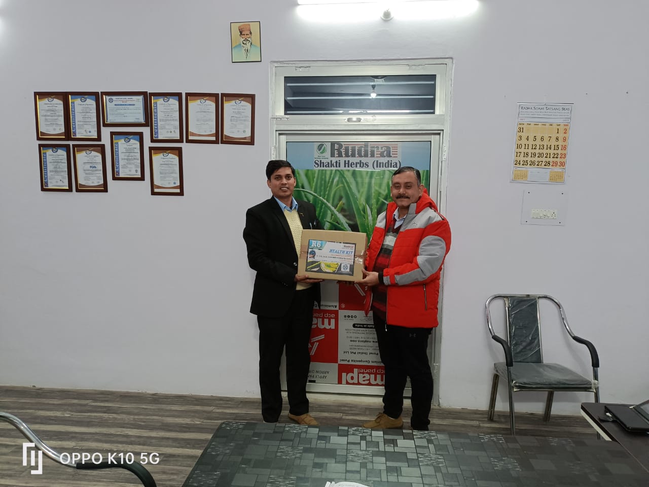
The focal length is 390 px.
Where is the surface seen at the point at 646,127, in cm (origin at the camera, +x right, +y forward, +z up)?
(204, 248, 74)

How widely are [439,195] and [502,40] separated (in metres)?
1.04

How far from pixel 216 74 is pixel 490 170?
1.96 metres

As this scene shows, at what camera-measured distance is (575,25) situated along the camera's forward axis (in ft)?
8.04

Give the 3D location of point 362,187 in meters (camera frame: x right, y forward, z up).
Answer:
(0.26, 2.75, 0.39)

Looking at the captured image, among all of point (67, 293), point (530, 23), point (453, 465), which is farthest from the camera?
point (67, 293)

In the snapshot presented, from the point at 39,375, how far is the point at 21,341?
0.30 metres

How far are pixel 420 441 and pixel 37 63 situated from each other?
135 inches

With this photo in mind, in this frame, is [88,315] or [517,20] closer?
[517,20]

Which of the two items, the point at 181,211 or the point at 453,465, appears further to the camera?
the point at 181,211

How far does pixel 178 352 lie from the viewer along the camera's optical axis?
297cm

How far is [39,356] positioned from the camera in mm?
3062

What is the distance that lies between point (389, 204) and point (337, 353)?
1.20 metres

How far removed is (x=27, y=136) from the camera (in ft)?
9.45

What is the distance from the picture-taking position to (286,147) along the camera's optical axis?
2783 mm

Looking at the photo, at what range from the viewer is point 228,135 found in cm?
274

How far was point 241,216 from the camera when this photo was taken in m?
2.80

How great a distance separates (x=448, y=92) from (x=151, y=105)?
2.04 meters

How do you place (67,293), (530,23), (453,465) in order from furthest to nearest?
1. (67,293)
2. (530,23)
3. (453,465)

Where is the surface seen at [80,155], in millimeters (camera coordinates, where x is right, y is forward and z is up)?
(-1780, 2865, 639)

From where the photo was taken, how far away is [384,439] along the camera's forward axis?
132cm

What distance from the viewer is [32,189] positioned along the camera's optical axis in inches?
115

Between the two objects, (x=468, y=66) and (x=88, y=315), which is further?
(x=88, y=315)
